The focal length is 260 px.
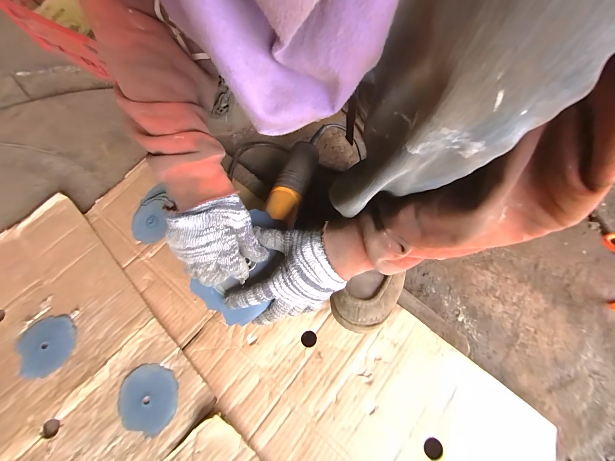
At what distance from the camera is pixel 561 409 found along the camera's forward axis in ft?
1.31

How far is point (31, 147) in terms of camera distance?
56.3 centimetres

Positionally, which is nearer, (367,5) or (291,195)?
(367,5)

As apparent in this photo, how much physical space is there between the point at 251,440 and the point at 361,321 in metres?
0.23

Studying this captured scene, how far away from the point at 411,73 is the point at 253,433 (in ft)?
1.50

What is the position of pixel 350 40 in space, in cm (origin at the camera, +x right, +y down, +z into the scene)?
(2.0, -8.7, 12.2)

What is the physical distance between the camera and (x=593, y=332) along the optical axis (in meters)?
0.43

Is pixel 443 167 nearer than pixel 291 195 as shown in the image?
Yes

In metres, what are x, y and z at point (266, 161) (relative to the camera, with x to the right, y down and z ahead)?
(-0.090, -0.151, 0.579)

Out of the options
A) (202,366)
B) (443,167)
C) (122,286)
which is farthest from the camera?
(122,286)

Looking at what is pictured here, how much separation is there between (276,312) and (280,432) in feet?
0.57

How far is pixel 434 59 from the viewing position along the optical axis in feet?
0.37

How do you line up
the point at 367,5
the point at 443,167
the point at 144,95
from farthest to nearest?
the point at 144,95, the point at 443,167, the point at 367,5

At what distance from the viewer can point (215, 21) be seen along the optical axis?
0.410 ft

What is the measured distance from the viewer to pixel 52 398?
0.39 m

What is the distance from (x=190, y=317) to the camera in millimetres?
436

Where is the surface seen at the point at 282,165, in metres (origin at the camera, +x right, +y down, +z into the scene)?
(-0.056, -0.143, 0.586)

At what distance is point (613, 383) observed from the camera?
1.349 ft

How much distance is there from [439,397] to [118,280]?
1.770ft

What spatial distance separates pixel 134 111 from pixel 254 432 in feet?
1.44

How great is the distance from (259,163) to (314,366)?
1.343ft

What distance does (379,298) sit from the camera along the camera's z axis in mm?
376

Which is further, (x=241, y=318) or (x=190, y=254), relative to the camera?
(x=241, y=318)
